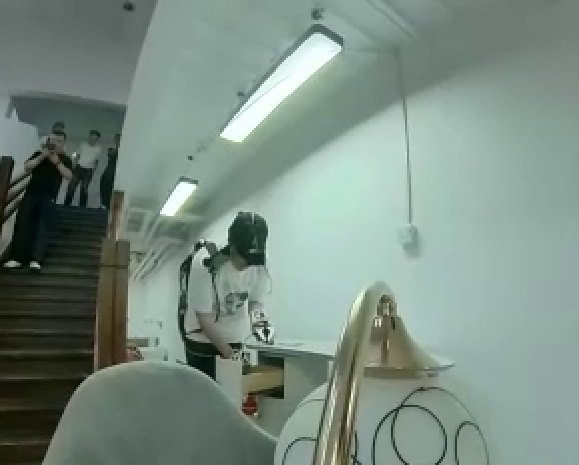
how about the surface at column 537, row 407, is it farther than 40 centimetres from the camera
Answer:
Yes.
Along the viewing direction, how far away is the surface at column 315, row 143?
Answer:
Somewhere near 240.4 centimetres.
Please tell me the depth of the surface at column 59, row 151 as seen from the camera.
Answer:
It's 312.9 centimetres away.
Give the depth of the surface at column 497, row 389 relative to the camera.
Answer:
Approximately 92.4 centimetres.
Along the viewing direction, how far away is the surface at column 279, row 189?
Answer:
Close to 273.3 centimetres.
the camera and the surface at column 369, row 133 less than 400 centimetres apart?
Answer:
Yes.
